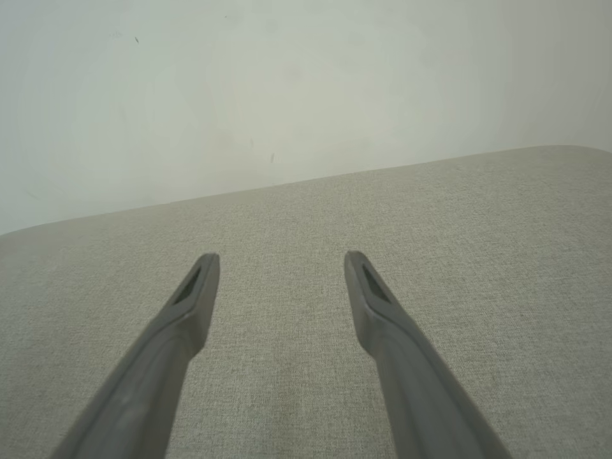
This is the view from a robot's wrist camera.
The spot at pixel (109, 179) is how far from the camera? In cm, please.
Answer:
67.9 cm.
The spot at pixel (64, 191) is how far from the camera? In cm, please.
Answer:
69.8 cm.
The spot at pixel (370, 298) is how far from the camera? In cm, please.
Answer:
8.8 cm.
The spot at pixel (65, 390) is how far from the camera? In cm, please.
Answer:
20.4 cm.
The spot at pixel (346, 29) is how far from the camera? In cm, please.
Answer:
53.4 cm.
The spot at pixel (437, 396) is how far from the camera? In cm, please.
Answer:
6.0 cm.
